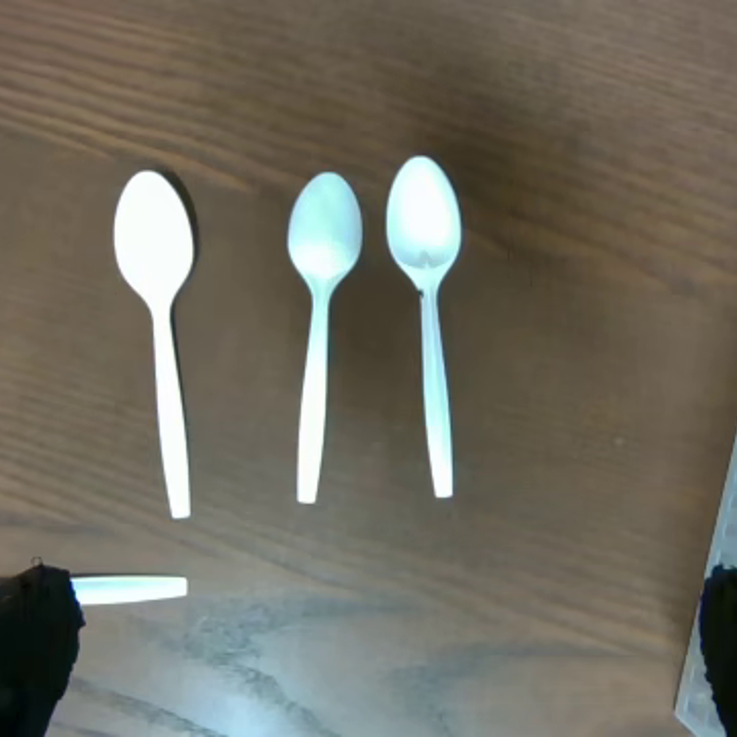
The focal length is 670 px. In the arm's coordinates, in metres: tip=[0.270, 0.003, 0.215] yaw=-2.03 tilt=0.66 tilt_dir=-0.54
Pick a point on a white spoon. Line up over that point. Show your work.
White spoon: pixel (152, 222)
Where the gripper would land: (350, 533)
Error right in the image ≈ -0.101 m
Error up in the image ≈ 0.150 m
Image right, in the arm's axes = (cos(yaw), sin(yaw)) = (cos(-2.03), sin(-2.03)) = (-0.443, -0.896)
Image up, in the arm's axes = (-sin(yaw), cos(yaw)) = (0.896, -0.443)
Move = error right * image right + error up * image up = -0.101 * (-0.443, -0.896) + 0.150 * (0.896, -0.443) = (0.179, 0.024) m
New position = tip + move = (0.270, 0.003) + (0.179, 0.024) = (0.449, 0.027) m
Length of the move = sqrt(0.179^2 + 0.024^2) = 0.181 m
Lined up already (within 0.02 m)? 0.181 >= 0.02, so no
